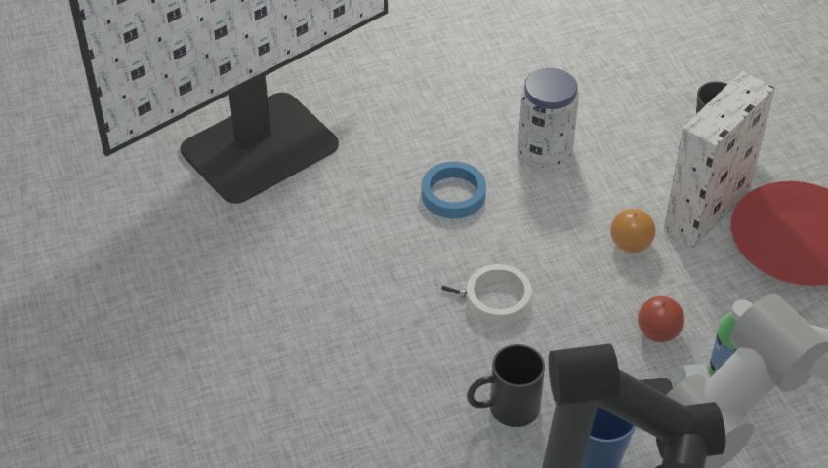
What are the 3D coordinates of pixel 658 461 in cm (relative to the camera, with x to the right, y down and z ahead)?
(32.8, 30.5, 200.6)

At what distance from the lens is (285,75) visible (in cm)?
255.9

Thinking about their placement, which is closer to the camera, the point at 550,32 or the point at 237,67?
the point at 237,67

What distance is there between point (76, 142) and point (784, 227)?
3.750 ft

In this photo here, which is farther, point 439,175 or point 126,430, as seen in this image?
point 439,175

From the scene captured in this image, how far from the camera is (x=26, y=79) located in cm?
255.4

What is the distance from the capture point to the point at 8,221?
92.08 inches

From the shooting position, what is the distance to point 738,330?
1843mm

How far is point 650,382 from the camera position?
83.61 inches

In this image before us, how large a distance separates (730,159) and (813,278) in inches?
8.68

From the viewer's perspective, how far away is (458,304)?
7.310 ft

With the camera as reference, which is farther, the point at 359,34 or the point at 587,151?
the point at 359,34

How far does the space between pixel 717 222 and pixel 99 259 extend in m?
0.954

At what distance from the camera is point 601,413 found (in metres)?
2.026

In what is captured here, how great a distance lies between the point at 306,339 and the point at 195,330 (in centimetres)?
16.4

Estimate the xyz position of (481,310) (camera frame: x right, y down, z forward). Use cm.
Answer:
(9.9, 11.2, 219.1)

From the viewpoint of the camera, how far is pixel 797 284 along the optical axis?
87.60 inches
